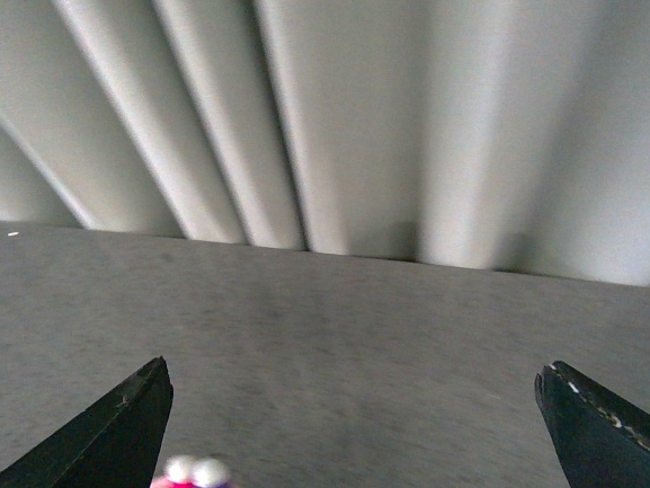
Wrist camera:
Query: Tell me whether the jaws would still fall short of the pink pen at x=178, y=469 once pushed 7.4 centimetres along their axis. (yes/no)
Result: no
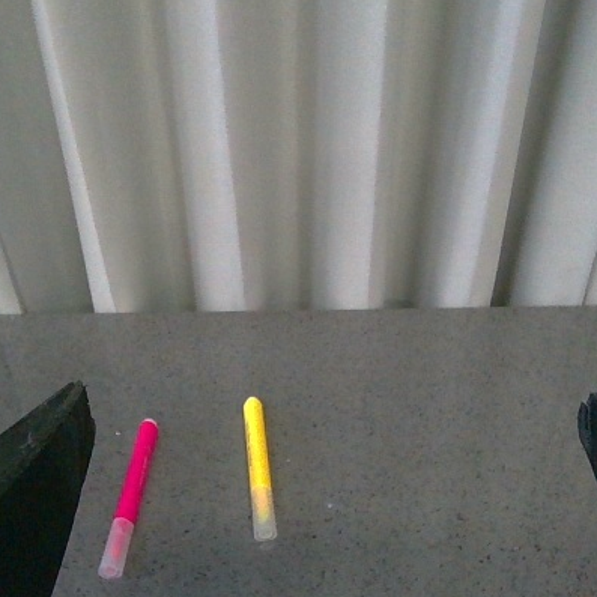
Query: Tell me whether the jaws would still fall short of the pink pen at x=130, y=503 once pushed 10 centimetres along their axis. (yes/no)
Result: yes
